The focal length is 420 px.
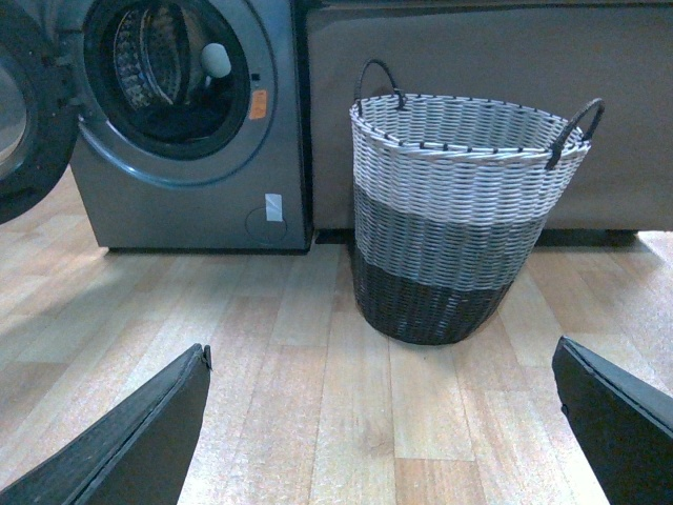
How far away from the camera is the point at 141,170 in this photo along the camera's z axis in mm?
1051

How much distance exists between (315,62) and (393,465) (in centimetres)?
81.8

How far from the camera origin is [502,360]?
83.7cm

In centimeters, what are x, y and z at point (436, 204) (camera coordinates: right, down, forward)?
(16.7, -8.8, 69.9)

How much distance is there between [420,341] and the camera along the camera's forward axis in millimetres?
869

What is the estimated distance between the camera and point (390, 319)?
86.7cm

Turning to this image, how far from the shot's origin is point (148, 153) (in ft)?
3.372

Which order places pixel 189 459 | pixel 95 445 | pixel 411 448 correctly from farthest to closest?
pixel 411 448, pixel 189 459, pixel 95 445

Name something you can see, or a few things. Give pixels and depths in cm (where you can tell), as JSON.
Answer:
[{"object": "tan sofa", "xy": [473, 63]}, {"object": "woven basket", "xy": [463, 211], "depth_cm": 69.3}]

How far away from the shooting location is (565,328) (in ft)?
2.989

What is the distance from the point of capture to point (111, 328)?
92.0 centimetres

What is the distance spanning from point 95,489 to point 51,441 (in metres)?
0.794

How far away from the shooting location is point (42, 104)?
0.851 meters

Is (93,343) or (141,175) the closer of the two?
(93,343)

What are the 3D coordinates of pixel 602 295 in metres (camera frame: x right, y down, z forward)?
(0.642, 0.091, 1.005)

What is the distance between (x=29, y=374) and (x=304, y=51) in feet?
2.862

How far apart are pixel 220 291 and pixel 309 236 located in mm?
297
